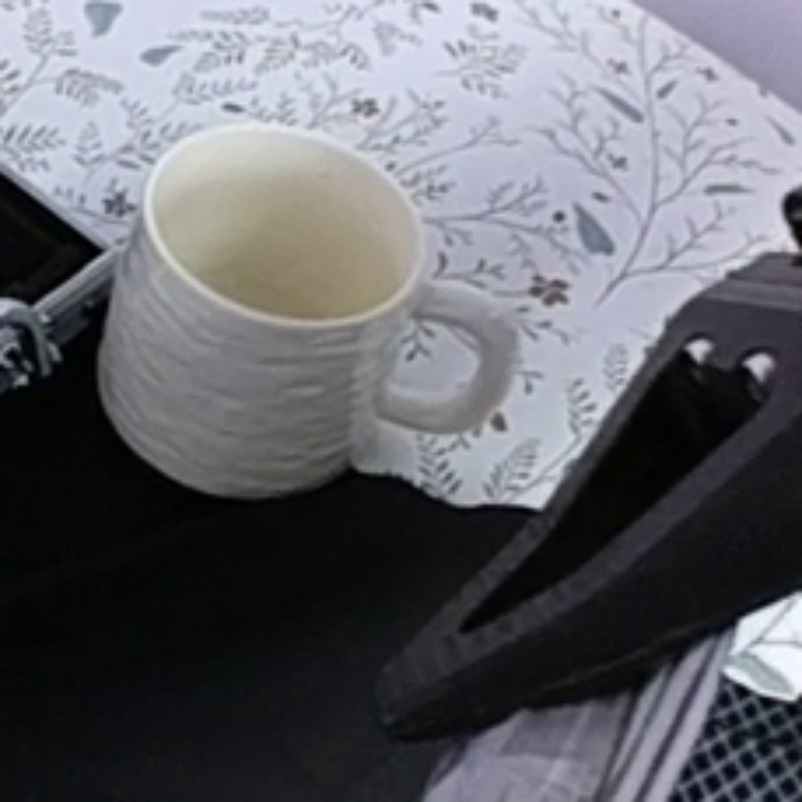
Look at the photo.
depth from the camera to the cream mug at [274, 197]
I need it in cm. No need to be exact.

Approximately 39 centimeters.

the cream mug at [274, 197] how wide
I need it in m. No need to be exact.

I'd put it at 0.12 meters.

